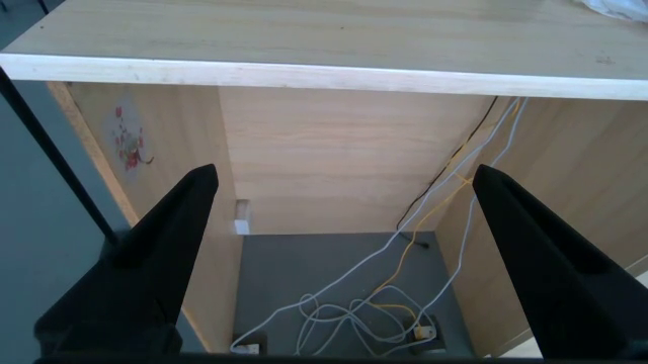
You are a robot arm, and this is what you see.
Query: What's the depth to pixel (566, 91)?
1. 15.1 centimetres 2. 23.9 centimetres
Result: 2.
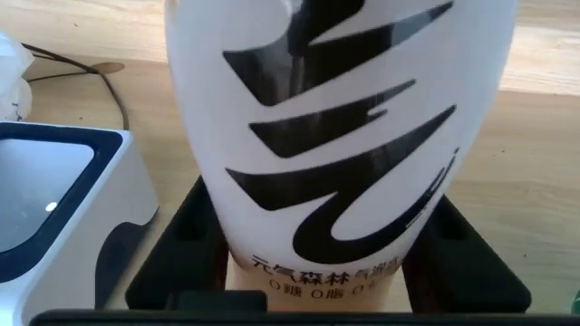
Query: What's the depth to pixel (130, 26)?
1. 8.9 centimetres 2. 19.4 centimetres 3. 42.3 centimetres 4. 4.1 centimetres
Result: 3.
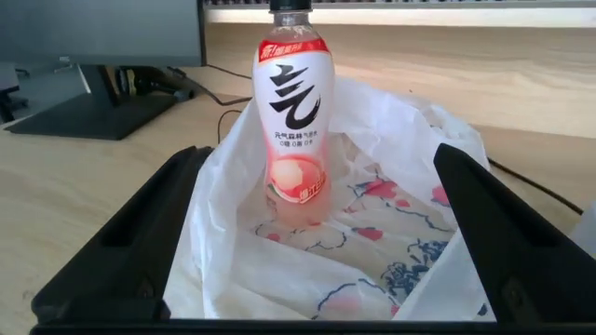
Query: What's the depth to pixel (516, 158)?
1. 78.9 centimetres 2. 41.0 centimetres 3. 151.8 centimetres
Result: 2.
